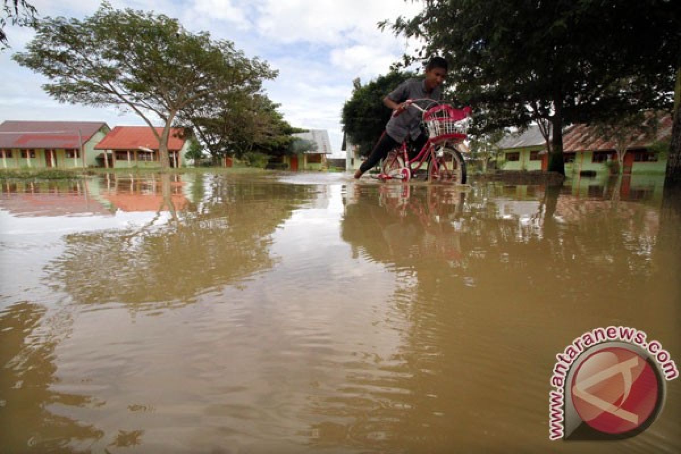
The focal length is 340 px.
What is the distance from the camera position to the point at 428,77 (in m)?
5.46

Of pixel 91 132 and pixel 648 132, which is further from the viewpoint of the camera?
pixel 91 132

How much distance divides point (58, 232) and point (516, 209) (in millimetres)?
3810

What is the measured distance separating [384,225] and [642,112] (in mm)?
21082

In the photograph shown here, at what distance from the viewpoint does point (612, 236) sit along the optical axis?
2074 millimetres

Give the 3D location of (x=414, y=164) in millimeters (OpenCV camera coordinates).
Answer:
(1570, -1318, 7207)

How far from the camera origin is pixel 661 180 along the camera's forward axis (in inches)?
508

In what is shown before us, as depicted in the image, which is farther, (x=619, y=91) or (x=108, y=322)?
(x=619, y=91)

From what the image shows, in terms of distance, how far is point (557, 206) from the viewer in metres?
3.66

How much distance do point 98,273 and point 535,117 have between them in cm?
1809

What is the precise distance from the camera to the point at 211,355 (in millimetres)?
846

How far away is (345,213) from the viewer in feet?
10.2

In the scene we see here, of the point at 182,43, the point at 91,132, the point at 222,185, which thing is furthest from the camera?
the point at 91,132

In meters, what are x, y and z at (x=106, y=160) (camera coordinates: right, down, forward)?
(-23.80, -6.78, 34.56)

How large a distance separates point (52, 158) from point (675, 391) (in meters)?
45.5

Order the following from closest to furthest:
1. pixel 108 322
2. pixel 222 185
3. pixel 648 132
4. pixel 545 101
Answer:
pixel 108 322 → pixel 222 185 → pixel 545 101 → pixel 648 132

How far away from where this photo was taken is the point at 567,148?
3119 centimetres

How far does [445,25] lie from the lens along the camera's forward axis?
7262 mm

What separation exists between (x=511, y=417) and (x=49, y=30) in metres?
26.1

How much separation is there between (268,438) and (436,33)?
8.76 m

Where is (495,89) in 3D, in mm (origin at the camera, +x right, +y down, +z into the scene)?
(6529, -5765, 14297)

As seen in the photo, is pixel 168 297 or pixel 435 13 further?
pixel 435 13

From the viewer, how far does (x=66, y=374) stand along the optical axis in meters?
0.78
